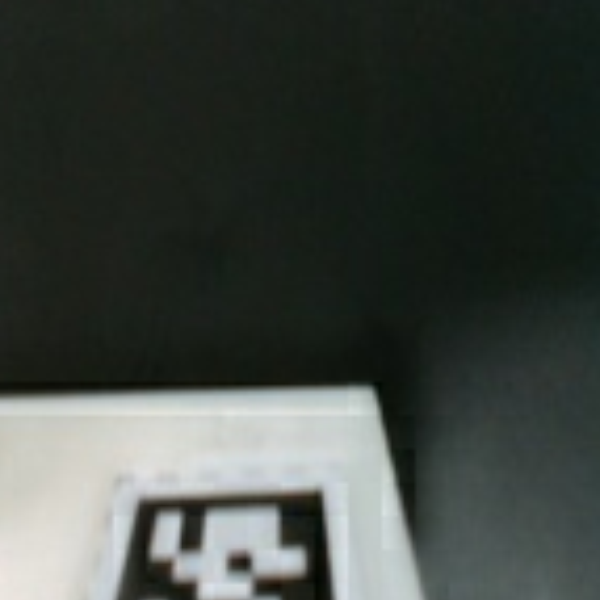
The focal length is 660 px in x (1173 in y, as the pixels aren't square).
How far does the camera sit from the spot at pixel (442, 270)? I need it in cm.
9.2 cm.

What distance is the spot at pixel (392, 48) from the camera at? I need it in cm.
8.8 cm.

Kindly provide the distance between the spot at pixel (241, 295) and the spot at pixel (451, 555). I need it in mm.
39 mm.

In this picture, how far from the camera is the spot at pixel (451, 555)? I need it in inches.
3.9 in.

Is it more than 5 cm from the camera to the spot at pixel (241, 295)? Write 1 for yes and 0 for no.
1

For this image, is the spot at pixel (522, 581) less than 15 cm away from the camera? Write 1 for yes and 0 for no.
1

